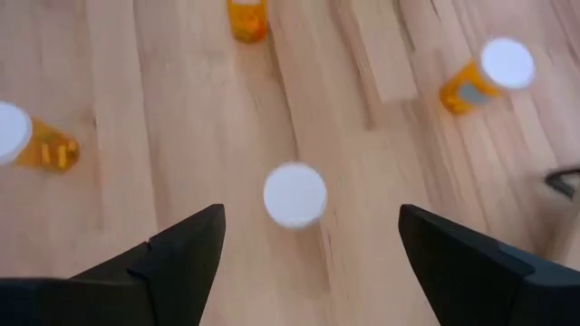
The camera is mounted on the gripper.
Distance from the jaw tips to the bottle at (x=498, y=72) along the approach axis? Measure in inches.

6.0 in

What's the remaining forward stroke to the white cap at (x=294, y=188)? Measure in inches.

3.6 in

left/right + up/down from the gripper's centerline to the bottle at (x=498, y=72)
Measure in inches.

6.4 in right, 1.7 in up

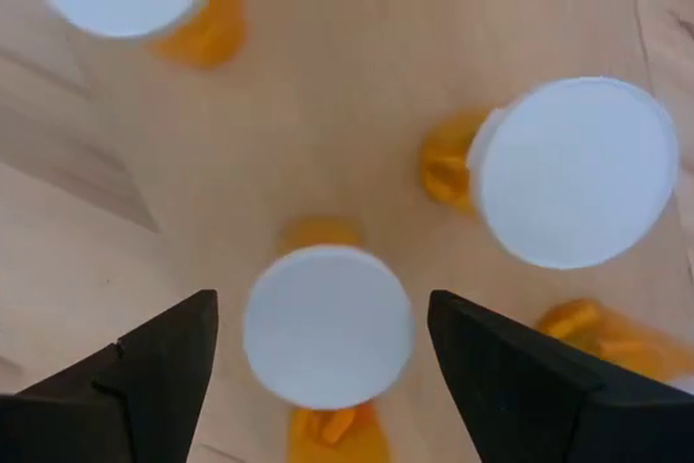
Distance from the jaw tips to the round white cap at (x=109, y=18) along the approach axis? Measure in inches.

0.5 in

left/right + up/down from the gripper's centerline to the round white cap at (x=109, y=18)
Measure in inches.

2.0 in left, 2.7 in up

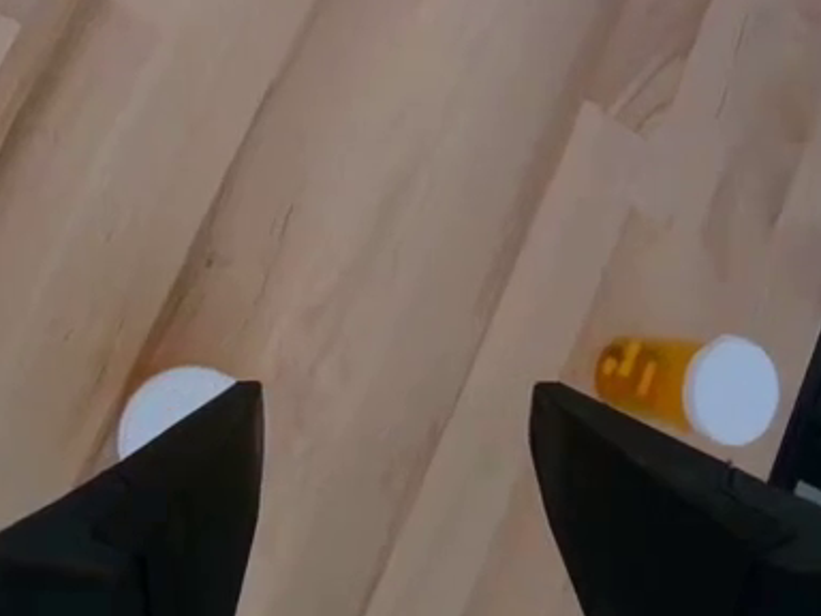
Distance from the jaw tips to the white cap at (x=734, y=377) along the approach axis? Measure in inches.

6.4 in

